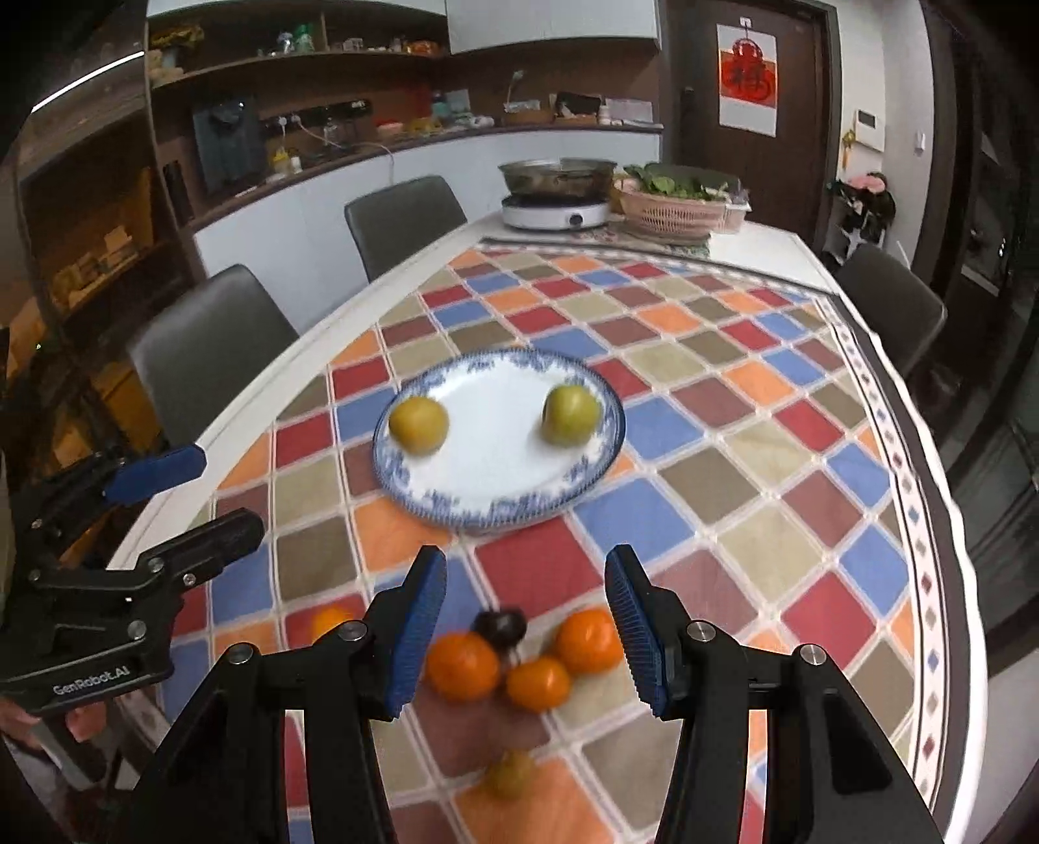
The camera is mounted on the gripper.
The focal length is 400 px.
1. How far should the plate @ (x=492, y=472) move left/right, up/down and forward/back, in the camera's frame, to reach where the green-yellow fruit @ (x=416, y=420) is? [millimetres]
Left: 61 millimeters, then up: 42 millimeters, then back: 6 millimeters.
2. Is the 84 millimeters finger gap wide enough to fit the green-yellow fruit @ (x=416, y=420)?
Yes.
